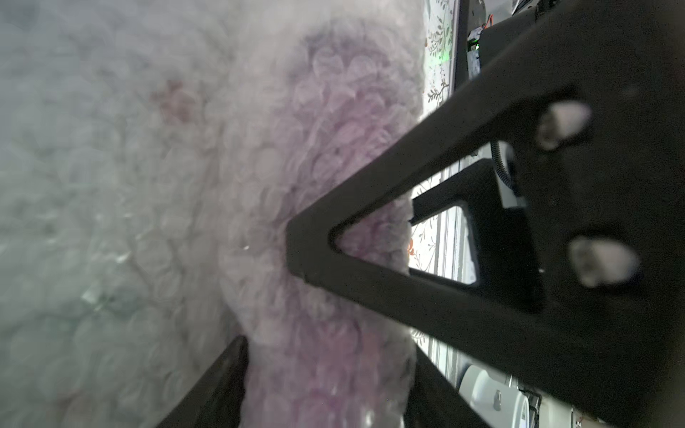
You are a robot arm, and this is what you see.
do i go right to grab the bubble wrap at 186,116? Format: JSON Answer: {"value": false}
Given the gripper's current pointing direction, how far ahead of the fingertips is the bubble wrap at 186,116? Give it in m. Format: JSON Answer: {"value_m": 0.015}
